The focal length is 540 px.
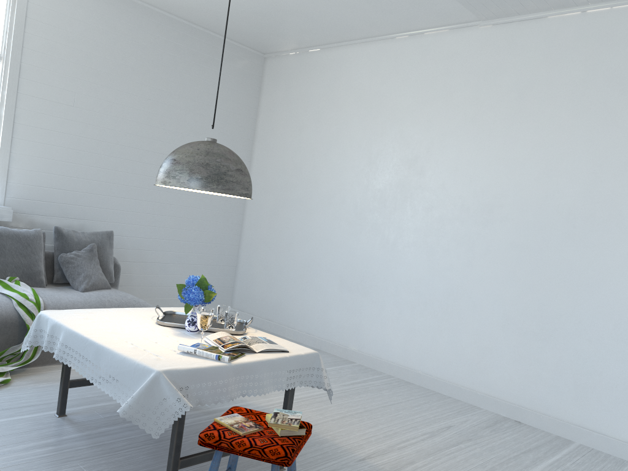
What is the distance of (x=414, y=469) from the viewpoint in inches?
139

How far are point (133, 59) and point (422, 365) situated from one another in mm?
4642

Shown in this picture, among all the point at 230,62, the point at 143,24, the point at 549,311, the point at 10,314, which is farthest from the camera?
the point at 230,62

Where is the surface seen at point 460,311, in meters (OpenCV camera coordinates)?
(1.43, 0.64, 5.31)

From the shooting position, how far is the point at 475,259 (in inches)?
206

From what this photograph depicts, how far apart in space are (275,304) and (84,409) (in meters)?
3.52

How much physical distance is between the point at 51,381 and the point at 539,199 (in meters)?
4.35

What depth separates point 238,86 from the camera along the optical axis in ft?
23.9

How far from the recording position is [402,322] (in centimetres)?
575

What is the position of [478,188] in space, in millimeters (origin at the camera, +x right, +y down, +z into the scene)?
(1590, -550, 5269)

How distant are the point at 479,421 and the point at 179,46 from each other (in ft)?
17.4

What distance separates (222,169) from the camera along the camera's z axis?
10.2 ft

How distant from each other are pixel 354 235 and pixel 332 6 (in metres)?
2.44

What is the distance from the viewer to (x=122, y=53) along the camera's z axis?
239 inches

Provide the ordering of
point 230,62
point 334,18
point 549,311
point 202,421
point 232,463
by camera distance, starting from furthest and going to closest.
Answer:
point 230,62, point 334,18, point 549,311, point 202,421, point 232,463

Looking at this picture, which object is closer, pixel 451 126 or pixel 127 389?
pixel 127 389

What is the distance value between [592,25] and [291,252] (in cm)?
404

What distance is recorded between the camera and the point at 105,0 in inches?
230

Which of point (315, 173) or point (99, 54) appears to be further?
point (315, 173)

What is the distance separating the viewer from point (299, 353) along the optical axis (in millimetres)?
3229

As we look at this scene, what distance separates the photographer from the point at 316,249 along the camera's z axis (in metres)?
6.64

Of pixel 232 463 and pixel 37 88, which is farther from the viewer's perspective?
pixel 37 88

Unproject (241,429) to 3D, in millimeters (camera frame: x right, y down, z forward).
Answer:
(-312, 798, 2355)
